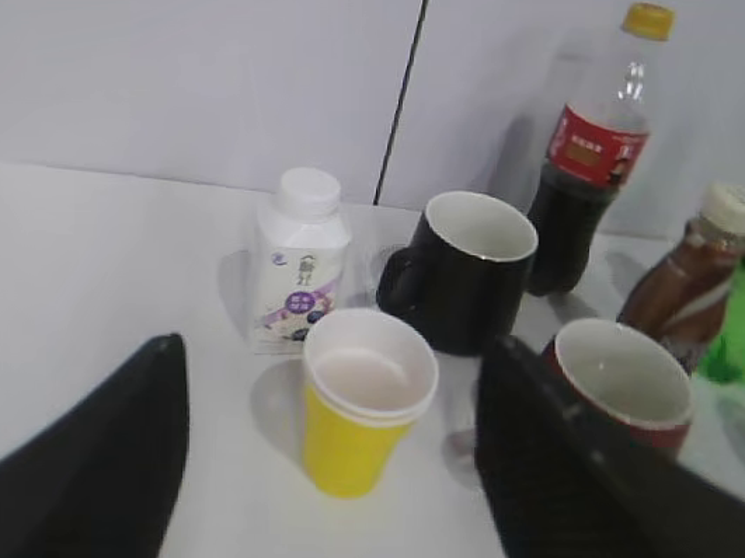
Q: distance from camera to the yellow cup at 365,414? No need to be exact. Tell me briefly.
A: About 335 mm from the camera.
Q: From this photo, how wide is the yellow cup at 365,414? No need to be exact. Tell me briefly.
A: Approximately 65 mm.
Q: how long is the yellow cup at 365,414 actually, not in the image
No need to be exact. Tell me briefly.
A: 98 mm, roughly.
